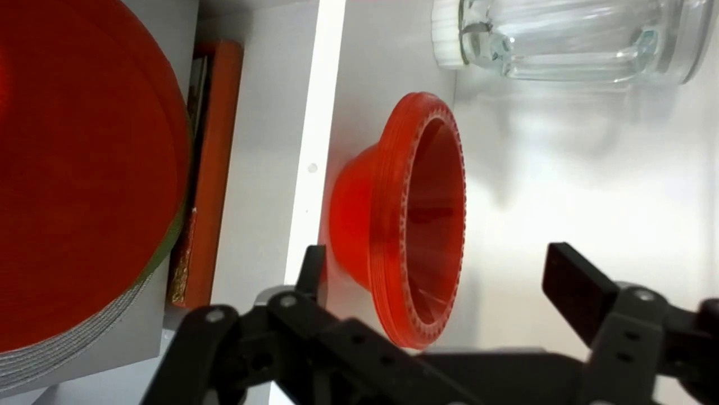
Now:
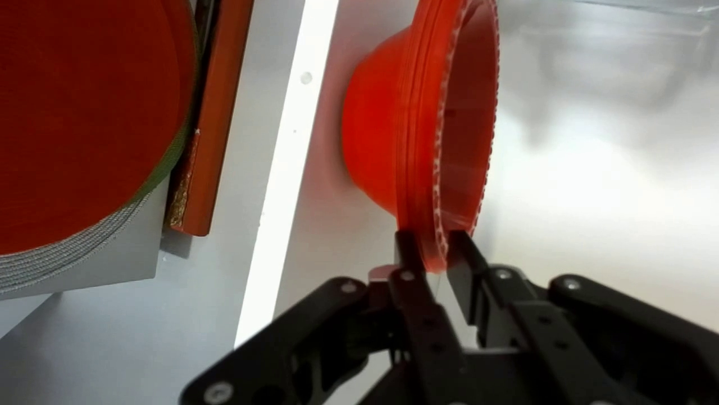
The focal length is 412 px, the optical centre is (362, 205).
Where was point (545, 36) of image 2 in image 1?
[499, 101]
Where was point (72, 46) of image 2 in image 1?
[82, 147]
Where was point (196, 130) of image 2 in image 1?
[193, 209]
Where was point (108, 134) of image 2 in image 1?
[114, 222]
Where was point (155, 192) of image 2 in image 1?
[157, 271]
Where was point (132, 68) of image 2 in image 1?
[134, 160]
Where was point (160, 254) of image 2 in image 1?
[163, 332]
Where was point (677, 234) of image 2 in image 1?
[638, 260]
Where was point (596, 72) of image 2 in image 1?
[546, 127]
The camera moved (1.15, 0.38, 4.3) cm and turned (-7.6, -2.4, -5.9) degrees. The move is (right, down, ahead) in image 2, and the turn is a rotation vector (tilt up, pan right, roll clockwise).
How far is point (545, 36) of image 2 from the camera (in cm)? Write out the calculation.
Match in image 1: (499, 101)
Lens distortion: small
Without the rotation = (499, 101) rotated by (7.6, 2.4, 5.9) degrees = (538, 55)
Disparity in y = 55 − 36 = 19 px
Pixels from centre = 55 − 205 = -150 px
Depth = (focal length × move down − pixels from centre × move ahead) ÷ disparity = (412 × 0.38 − (-150) × 4.3) ÷ 19 = (156.56 − (-645)) ÷ 19 = 801.56 ÷ 19 = 42.2 cm
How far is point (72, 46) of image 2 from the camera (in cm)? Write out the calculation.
Match in image 1: (82, 147)
Lens distortion: small
Without the rotation = (82, 147) rotated by (7.6, 2.4, 5.9) degrees = (108, 64)
Disparity in x = 108 − 72 = 36 px
Pixels from centre = 108 − 362 = -254 px
Depth = (focal length × move right − pixels from centre × move ahead) ÷ disparity = (412 × 1.15 − (-254) × 4.3) ÷ 36 = (473.8 − (-1092.2)) ÷ 36 = 1566 ÷ 36 = 43.5 cm
